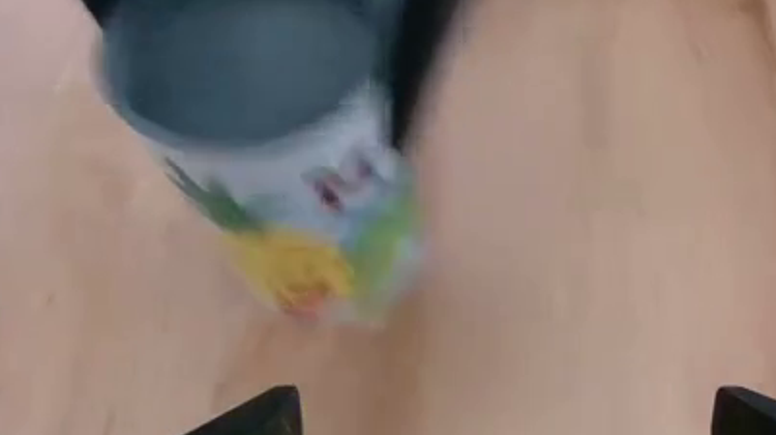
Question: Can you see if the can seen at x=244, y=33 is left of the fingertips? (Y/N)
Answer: Y

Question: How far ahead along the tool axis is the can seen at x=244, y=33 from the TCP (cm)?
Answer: 6.1 cm

